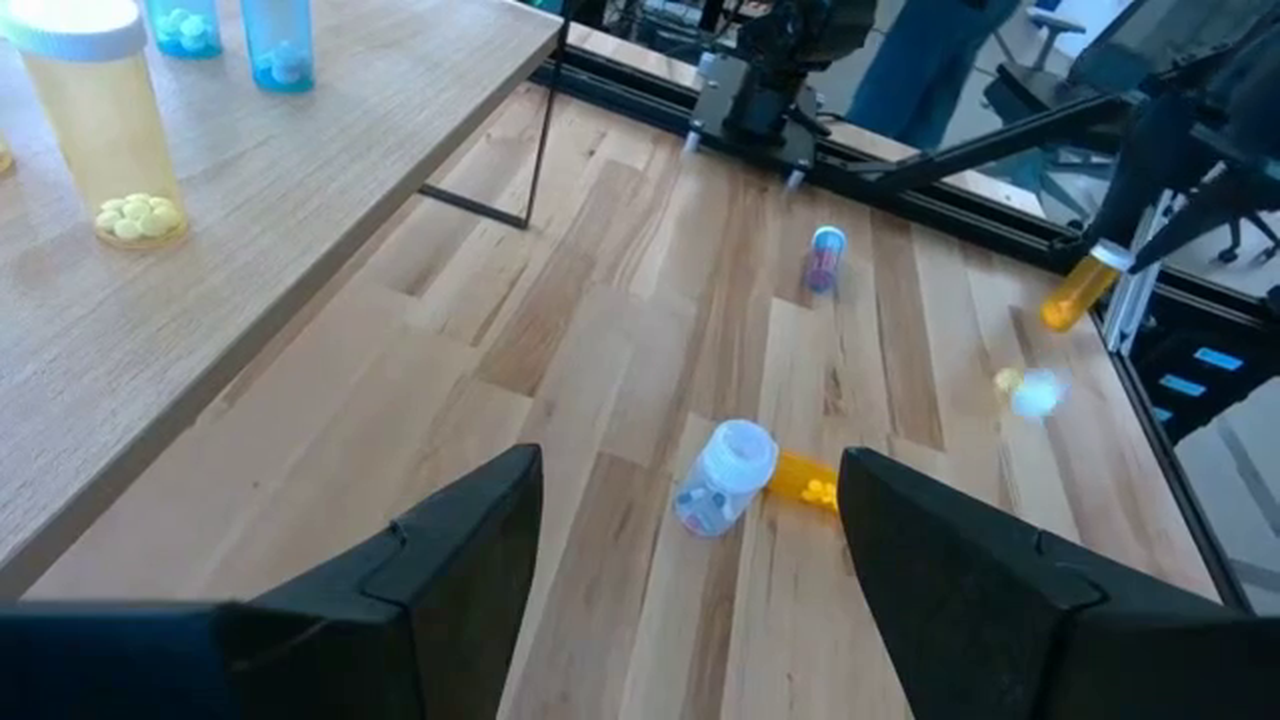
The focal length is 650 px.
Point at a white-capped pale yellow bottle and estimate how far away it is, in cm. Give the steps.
Position in the image: (77, 39)
Edge pixels: (56, 137), (152, 93)
Span in pixels = √((152 - 56)² + (137 - 93)²) = 106 px
Actual span ≈ 2.6 cm
Distance from the camera = focal length · actual span / span in pixels = 650 · 2.6 / 106 = 15.9 cm
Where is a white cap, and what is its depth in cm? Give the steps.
Position in the image: (741, 453)
Edge pixels: (721, 489), (760, 426)
Span in pixels = √((760 - 721)² + (489 - 426)²) = 74 px
Actual span ≈ 3.6 cm
Distance from the camera = focal length · actual span / span in pixels = 650 · 3.6 / 74 = 31.6 cm
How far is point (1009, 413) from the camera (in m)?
0.482
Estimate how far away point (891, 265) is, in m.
0.584
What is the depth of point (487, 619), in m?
0.077
